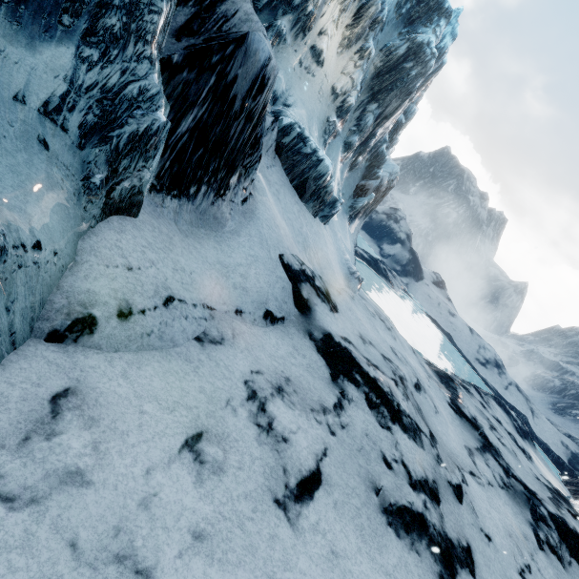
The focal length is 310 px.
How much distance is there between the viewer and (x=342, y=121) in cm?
1308

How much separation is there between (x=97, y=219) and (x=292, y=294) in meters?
4.40

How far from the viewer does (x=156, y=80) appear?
331cm

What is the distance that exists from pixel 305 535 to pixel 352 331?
5639 millimetres

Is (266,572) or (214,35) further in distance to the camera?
(214,35)

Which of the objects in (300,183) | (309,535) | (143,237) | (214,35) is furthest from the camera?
(300,183)

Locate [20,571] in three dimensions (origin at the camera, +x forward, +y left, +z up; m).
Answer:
(1.81, 1.62, -1.69)

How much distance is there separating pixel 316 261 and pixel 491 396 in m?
21.7

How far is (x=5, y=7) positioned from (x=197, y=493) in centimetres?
431

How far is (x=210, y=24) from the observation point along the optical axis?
425 centimetres

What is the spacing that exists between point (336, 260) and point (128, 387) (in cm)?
997

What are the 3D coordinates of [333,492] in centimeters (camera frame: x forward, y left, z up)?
(401, -57, -266)

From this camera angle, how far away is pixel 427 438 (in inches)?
277

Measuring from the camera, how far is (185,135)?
13.9 feet

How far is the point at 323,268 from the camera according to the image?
10361 millimetres

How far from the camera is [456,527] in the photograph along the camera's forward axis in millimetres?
5753

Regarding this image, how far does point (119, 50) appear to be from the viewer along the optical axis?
2933mm

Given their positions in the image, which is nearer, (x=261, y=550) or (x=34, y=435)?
(x=34, y=435)

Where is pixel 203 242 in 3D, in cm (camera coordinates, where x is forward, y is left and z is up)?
(531, 151, 82)

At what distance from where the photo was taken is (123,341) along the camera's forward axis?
128 inches

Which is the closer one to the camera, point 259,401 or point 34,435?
point 34,435

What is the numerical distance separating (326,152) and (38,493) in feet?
44.6

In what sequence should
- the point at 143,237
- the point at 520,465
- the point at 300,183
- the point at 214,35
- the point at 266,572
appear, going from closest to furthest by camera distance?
the point at 266,572 → the point at 143,237 → the point at 214,35 → the point at 300,183 → the point at 520,465
